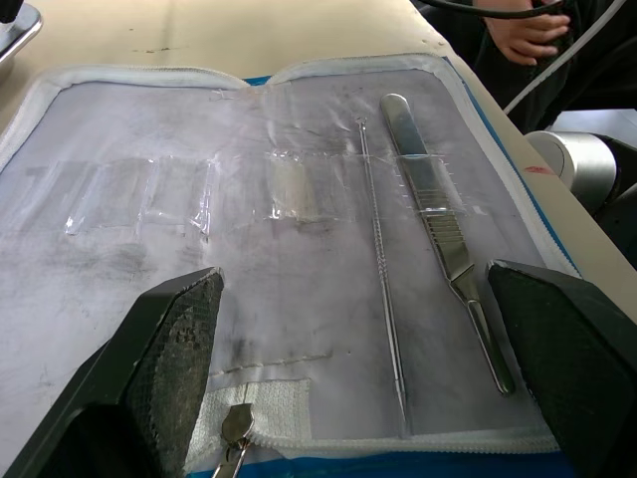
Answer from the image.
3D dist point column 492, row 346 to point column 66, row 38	256 mm
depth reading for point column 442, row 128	144 mm
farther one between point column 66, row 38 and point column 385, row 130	point column 66, row 38
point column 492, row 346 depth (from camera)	89 mm
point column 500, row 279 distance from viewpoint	91 mm
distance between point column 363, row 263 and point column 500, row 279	34 mm
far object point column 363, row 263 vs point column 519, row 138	point column 519, row 138
